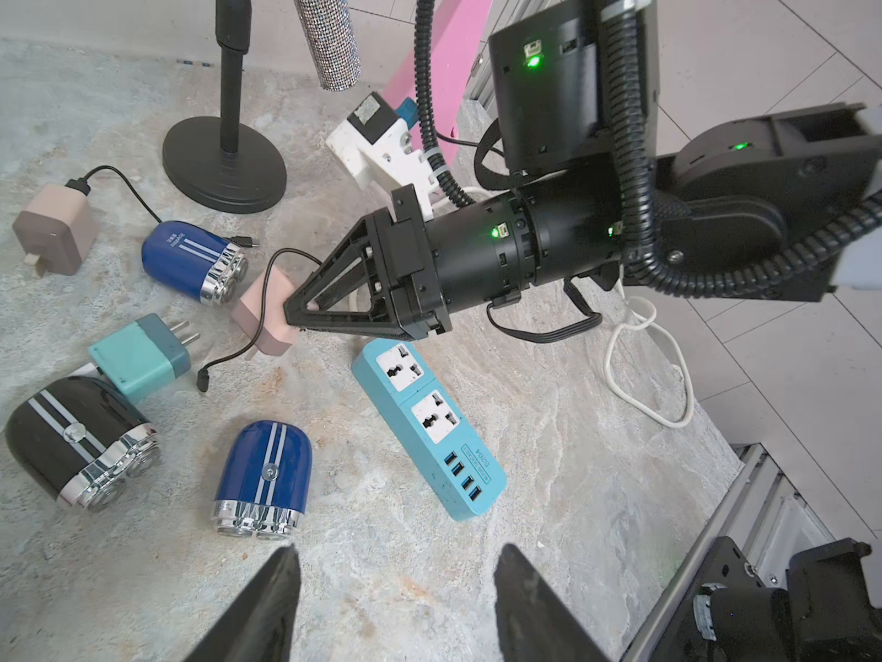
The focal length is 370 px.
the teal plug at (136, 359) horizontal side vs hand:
Left
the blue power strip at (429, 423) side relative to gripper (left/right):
Right
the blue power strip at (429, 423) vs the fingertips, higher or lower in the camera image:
Higher
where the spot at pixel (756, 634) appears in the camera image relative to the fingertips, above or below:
Below
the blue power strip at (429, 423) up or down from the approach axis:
Down
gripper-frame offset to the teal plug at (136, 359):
6.7 inches to the left, then 1.1 inches down, then 5.9 inches forward
